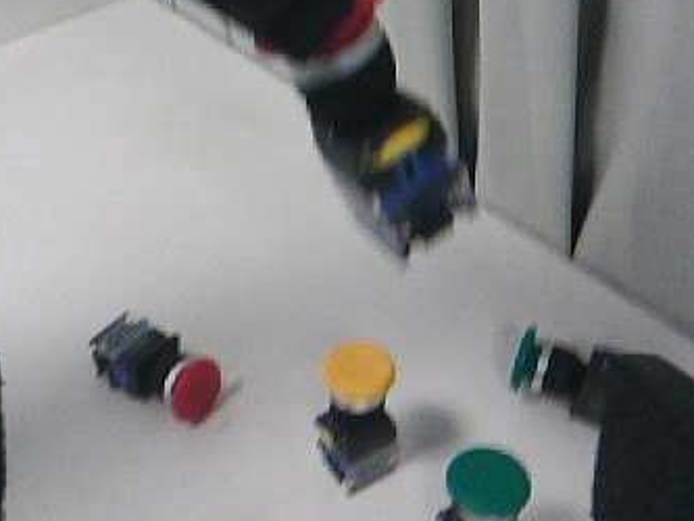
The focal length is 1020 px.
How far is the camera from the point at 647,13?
1.767 feet

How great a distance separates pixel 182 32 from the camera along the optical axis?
943 mm

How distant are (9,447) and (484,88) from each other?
0.366 meters

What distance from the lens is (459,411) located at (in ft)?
1.993

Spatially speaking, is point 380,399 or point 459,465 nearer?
point 459,465

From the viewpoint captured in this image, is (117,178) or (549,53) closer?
(549,53)

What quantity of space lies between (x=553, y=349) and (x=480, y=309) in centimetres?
8.5

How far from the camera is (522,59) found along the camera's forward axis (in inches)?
24.63

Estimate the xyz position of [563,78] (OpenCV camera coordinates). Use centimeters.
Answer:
(13.0, -10.9, 61.5)

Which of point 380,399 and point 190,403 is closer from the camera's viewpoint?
point 380,399

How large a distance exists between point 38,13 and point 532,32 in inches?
21.00

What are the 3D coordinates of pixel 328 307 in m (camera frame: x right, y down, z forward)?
(-0.012, 0.030, 0.674)

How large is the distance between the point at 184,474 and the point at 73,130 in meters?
0.362

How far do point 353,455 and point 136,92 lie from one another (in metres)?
0.443

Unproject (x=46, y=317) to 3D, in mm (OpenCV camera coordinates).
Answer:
(-198, 38, 674)

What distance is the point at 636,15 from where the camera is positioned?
552 millimetres

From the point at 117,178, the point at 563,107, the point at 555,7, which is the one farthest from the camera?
the point at 117,178

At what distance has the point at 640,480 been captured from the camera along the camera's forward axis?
108 millimetres

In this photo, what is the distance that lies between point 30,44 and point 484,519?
0.659 meters

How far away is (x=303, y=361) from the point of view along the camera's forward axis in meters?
0.640

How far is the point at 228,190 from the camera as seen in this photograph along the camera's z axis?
0.767m

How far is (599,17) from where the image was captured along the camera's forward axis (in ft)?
1.966

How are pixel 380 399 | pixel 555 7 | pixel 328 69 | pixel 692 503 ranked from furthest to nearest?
pixel 555 7, pixel 380 399, pixel 328 69, pixel 692 503
